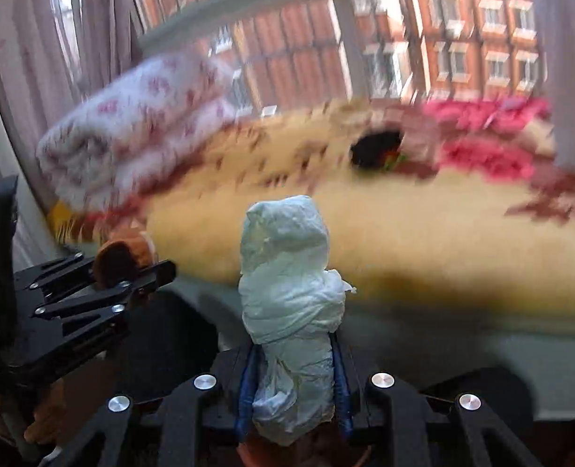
> What's the depth of the crumpled white tissue wad @ (290, 288) in this frame?
(A) 0.02 meters
(B) 0.10 meters
(C) 0.05 meters
(B) 0.10 meters
> How far is the surface at (267, 256) from me, looking through this camera?
(A) 0.05 meters
(B) 0.10 meters
(B) 0.10 meters
> Which one's nearer, the surface at (213, 259) or the surface at (302, 454)?
(A) the surface at (213, 259)
(B) the surface at (302, 454)
(A) the surface at (213, 259)
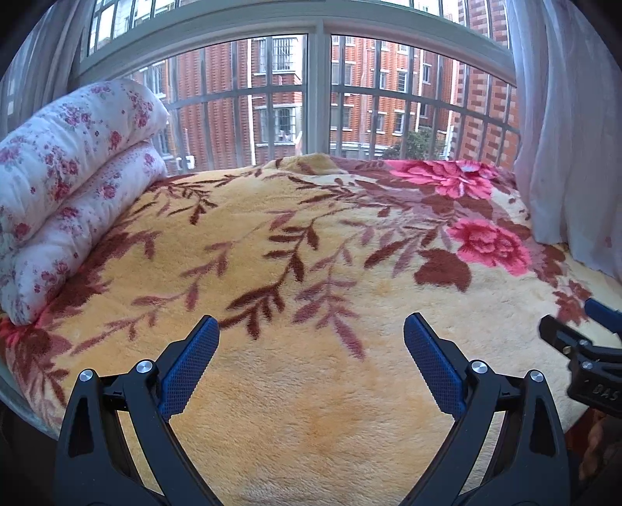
> What's the depth of the yellow plush blanket @ (311, 409) in this frame?
(A) 0.08 meters
(B) 0.15 meters
(B) 0.15 meters
> How far is the surface at (258, 230) from me, looking through this camera?
(A) 0.69 meters
(B) 0.35 meters
(B) 0.35 meters
> Which one's nearer, the small pale scrap @ (469, 168) or the surface at (213, 436)?
(A) the surface at (213, 436)
(B) the small pale scrap @ (469, 168)
(A) the surface at (213, 436)
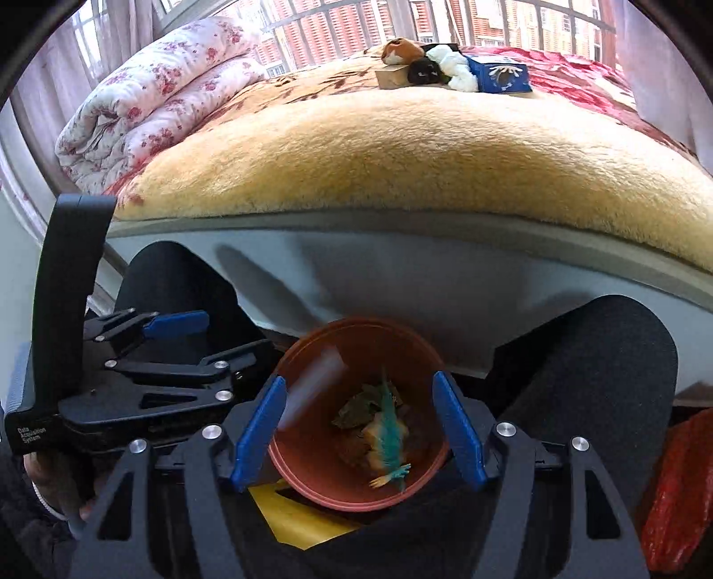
> What's the depth of the bin @ (339, 495) in this frame?
(A) 0.20 meters
(B) 0.42 meters
(C) 0.61 meters
(D) 0.29 meters
(D) 0.29 meters
> How far is the foam stick @ (312, 383) from me, looking through this camera?
(A) 0.40 meters
(B) 0.22 meters
(A) 0.40 meters
> Which one's nearer, the yellow plush blanket @ (401, 147) or the orange-and-teal toy dinosaur @ (388, 434)?
(A) the orange-and-teal toy dinosaur
(B) the yellow plush blanket
(B) the yellow plush blanket
